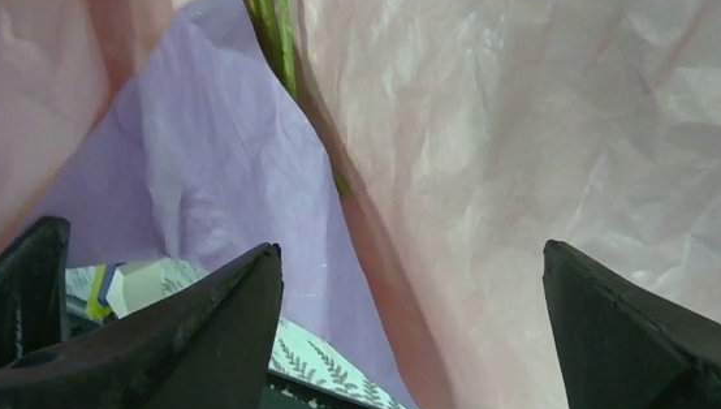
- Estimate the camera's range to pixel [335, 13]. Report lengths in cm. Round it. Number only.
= 27
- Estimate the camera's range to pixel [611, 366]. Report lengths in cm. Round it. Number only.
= 10
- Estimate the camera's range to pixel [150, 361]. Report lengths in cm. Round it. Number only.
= 8
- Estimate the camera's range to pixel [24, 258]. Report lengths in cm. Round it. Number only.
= 30
